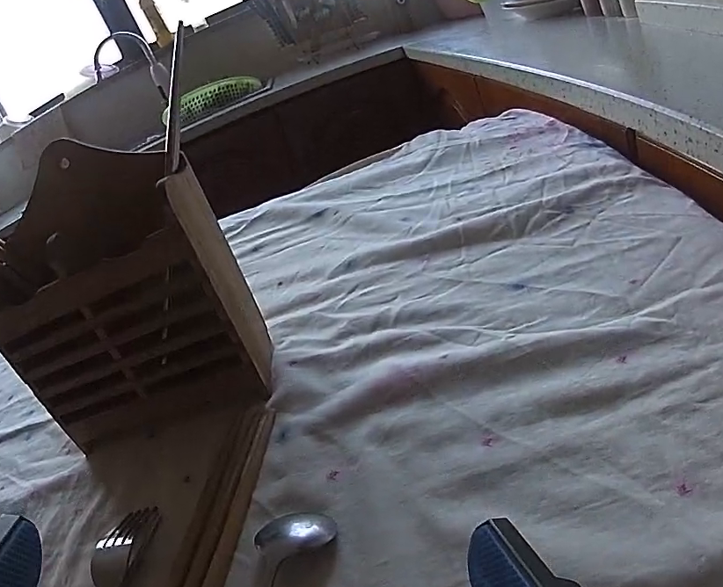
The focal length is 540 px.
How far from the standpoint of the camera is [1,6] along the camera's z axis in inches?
62.23

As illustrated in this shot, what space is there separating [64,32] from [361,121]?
1.31 metres

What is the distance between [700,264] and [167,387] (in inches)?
13.06

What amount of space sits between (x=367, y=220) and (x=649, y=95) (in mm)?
284

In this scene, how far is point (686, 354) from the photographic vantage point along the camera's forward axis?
0.23 meters

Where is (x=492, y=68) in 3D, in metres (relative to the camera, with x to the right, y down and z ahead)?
(0.197, -0.319, 0.712)

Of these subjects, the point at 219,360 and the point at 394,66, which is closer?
the point at 219,360

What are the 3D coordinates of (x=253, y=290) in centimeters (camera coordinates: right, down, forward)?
(-8.7, -0.3, 43.6)

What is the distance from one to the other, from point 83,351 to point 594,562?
27.8 centimetres

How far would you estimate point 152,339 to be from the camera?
284 millimetres

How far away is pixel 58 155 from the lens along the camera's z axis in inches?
11.44

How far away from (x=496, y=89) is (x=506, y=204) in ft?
1.40

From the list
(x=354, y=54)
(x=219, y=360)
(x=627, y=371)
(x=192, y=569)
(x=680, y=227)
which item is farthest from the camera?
(x=354, y=54)

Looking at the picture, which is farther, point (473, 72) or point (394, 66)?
point (394, 66)

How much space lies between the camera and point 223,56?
1.65 m

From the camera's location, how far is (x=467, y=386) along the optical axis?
0.866ft

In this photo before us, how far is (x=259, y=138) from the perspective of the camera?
1.29 m

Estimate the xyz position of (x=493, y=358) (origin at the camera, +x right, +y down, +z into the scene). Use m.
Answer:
(0.069, 0.032, 0.275)

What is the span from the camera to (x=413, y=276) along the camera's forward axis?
1.221 ft

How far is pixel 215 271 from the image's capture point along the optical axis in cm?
28.6

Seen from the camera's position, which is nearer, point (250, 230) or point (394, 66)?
point (250, 230)

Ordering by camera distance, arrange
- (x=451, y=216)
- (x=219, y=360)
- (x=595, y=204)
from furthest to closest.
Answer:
(x=451, y=216), (x=595, y=204), (x=219, y=360)

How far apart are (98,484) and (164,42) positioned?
5.652 ft
